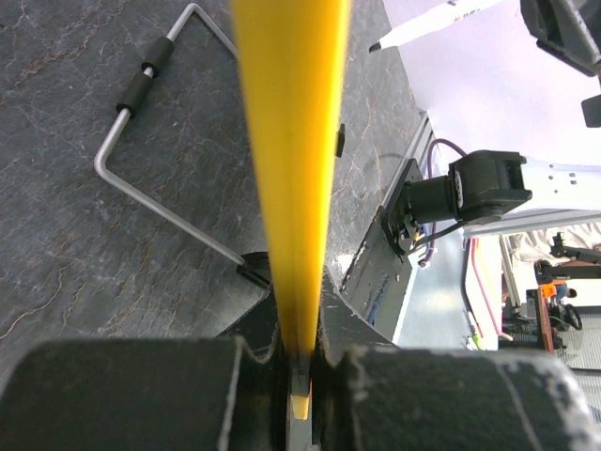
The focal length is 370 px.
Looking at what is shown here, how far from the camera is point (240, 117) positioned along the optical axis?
0.276 meters

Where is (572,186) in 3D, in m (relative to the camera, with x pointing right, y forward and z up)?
(0.328, 0.449, 0.049)

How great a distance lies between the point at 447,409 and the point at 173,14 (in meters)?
0.275

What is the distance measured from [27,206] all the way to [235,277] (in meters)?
0.123

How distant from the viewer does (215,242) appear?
23.6cm

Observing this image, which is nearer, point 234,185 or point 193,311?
point 193,311

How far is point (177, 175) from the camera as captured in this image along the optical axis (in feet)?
0.723

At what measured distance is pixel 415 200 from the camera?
0.510 metres

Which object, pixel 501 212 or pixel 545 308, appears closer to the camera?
pixel 501 212

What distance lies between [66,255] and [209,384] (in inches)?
6.49

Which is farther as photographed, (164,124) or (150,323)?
(164,124)

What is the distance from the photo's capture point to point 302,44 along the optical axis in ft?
0.116

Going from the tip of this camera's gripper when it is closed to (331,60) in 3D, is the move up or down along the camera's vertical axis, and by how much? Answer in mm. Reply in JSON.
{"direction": "up", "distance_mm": 36}

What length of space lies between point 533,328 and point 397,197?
3.719 metres

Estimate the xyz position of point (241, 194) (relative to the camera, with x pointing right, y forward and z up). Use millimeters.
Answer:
(-46, 264, 22)

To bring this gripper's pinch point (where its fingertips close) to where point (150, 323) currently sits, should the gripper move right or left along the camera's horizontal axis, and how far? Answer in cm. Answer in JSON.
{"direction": "left", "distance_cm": 7.9}

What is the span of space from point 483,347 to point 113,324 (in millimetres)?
182

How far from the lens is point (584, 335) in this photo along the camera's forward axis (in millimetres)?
3555

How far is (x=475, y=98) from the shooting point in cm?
71.7

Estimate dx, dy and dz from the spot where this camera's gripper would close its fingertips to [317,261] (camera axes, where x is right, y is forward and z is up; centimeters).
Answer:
(0.4, -9.1, 1.4)

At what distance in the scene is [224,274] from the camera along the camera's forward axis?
9.41 inches

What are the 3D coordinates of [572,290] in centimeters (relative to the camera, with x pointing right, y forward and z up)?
(235.8, 322.9, -57.1)

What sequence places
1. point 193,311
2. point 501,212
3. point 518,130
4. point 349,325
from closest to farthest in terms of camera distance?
point 349,325
point 193,311
point 501,212
point 518,130

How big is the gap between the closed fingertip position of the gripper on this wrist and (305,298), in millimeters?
85

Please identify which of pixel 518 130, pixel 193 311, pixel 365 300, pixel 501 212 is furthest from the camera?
pixel 518 130

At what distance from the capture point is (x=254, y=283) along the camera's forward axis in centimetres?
26.0
